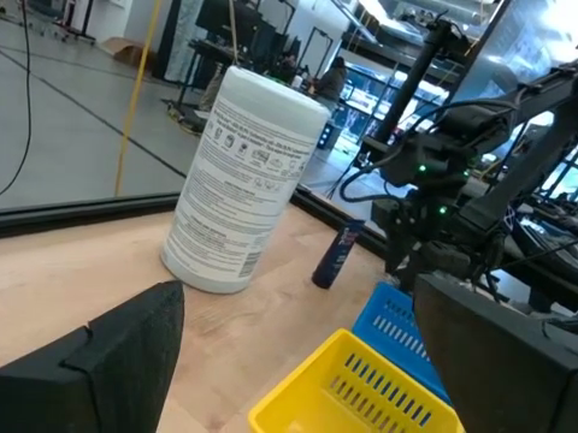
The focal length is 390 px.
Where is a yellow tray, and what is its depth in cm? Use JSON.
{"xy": [347, 395], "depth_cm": 32.9}
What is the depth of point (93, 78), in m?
4.830
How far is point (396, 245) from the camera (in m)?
0.618
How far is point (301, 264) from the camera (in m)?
0.563
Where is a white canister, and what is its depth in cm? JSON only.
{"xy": [266, 120], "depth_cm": 33.3}
